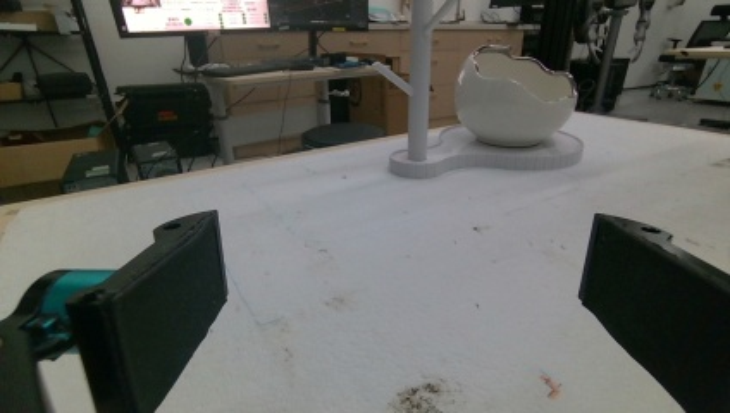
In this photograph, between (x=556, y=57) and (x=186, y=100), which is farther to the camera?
(x=556, y=57)

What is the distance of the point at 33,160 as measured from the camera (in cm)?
199.7

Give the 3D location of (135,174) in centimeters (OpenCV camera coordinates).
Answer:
(-98.5, -13.7, 158.9)

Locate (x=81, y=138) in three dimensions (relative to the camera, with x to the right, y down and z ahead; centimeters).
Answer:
(-159.7, -38.4, 208.6)

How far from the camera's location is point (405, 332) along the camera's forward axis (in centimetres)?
18.7

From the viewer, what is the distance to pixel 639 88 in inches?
172.60

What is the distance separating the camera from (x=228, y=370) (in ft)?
0.548

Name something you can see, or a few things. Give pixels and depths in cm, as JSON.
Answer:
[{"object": "bowl", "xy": [515, 97], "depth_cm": 38.4}]

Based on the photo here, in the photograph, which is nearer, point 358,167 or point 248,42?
point 358,167

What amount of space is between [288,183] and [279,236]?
0.108m

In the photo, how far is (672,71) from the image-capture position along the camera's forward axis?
4.375 m

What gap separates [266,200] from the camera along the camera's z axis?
0.338 meters

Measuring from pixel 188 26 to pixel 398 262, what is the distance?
162.9 cm

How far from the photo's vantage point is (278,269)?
240 millimetres

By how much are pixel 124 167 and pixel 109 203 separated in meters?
1.398

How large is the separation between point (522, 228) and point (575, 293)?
0.079 m

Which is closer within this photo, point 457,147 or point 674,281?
point 674,281

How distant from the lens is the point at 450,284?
22.2cm
